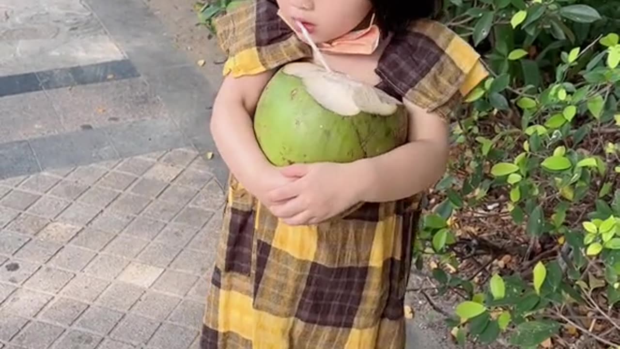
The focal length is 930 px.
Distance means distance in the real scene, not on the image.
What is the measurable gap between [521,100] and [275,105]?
0.78 m

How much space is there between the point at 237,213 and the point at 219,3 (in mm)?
1456

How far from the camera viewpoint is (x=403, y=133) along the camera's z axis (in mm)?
1453

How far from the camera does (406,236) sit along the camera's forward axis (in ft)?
5.34

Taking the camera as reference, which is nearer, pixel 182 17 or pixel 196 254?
pixel 196 254

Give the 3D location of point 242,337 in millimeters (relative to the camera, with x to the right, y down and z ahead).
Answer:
(-125, 302, 1716)

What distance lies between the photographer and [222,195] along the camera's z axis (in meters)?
3.30

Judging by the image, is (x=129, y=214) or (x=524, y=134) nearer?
(x=524, y=134)

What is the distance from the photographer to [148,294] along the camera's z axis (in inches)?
109

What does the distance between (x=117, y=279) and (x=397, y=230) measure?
145 cm

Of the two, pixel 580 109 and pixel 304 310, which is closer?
pixel 304 310

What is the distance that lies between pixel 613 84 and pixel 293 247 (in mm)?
758

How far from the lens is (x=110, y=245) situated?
117 inches

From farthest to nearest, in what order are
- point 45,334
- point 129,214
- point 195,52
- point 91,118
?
point 195,52 > point 91,118 > point 129,214 > point 45,334

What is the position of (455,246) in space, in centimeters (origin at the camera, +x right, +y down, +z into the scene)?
(41, 20, 260)

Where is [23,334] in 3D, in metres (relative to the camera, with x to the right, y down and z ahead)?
(-0.80, 0.44, 2.58)

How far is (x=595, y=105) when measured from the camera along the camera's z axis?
6.04 feet

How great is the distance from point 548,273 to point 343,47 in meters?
0.73

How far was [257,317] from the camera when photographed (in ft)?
5.32

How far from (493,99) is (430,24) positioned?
2.11 ft

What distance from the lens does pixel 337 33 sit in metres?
1.41

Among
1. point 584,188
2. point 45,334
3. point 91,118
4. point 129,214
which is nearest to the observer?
point 584,188

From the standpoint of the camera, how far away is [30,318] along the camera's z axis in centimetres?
264
